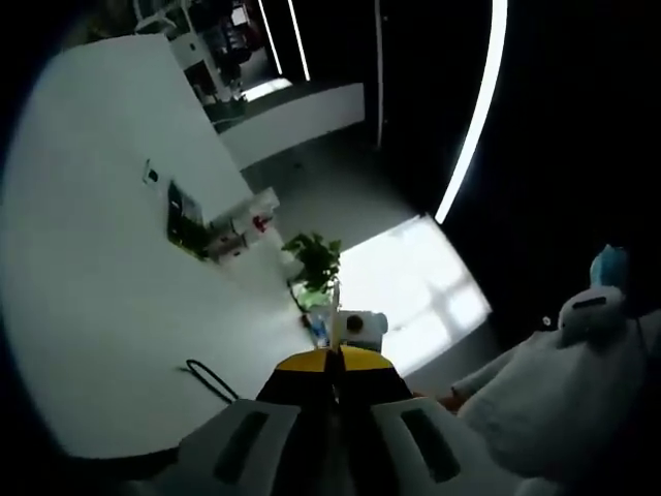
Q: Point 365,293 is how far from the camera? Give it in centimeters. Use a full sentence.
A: The distance from the camera to point 365,293 is 262 cm.
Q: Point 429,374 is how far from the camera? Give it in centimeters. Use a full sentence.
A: The distance from the camera to point 429,374 is 210 cm.
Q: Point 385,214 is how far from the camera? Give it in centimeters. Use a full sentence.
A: The distance from the camera to point 385,214 is 306 cm.
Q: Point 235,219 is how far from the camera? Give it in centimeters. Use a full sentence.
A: The distance from the camera to point 235,219 is 41 cm.
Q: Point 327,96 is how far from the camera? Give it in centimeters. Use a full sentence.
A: The distance from the camera to point 327,96 is 245 cm.
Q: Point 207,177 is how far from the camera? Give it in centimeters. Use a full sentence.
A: The distance from the camera to point 207,177 is 57 cm.
